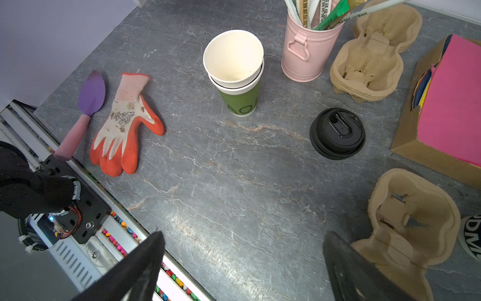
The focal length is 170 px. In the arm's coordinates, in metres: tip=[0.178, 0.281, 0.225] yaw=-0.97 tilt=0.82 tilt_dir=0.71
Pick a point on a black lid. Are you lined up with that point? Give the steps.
Black lid: pixel (336, 133)
Spot straight below the gripper: (256, 222)
Offset right in the picture ≈ 0.142 m
Offset up in the picture ≈ 0.136 m
Picture right, in the arm's axes = (cos(yaw), sin(yaw)) = (cos(-0.97), sin(-0.97)) = (0.565, -0.825)
Picture up, in the arm's axes = (-sin(yaw), cos(yaw)) = (0.825, 0.565)
Move = offset right × picture right + offset up × picture up = 0.142 × (0.565, -0.825) + 0.136 × (0.825, 0.565) = (0.192, -0.040) m
New position = tip + move = (0.178, 0.281) + (0.192, -0.040) = (0.370, 0.241) m
Distance to move = √(0.192² + (-0.040)²) = 0.196 m
Lined up (within 0.02 m)? 0.196 ≥ 0.02, so no
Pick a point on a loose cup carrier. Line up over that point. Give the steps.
Loose cup carrier: pixel (411, 221)
Spot straight below the gripper: (256, 222)
Offset right in the picture ≈ 0.253 m
Offset up in the picture ≈ 0.005 m
Picture right, in the arm's axes = (cos(yaw), sin(yaw)) = (cos(-0.97), sin(-0.97)) = (0.565, -0.825)
Picture up, in the arm's axes = (-sin(yaw), cos(yaw)) = (0.825, 0.565)
Move = offset right × picture right + offset up × picture up = 0.253 × (0.565, -0.825) + 0.005 × (0.825, 0.565) = (0.147, -0.206) m
New position = tip + move = (0.178, 0.281) + (0.147, -0.206) = (0.325, 0.075) m
Distance to move = √(0.147² + (-0.206)²) = 0.253 m
Lined up before the move (within 0.02 m)? 0.253 ≥ 0.02, so no
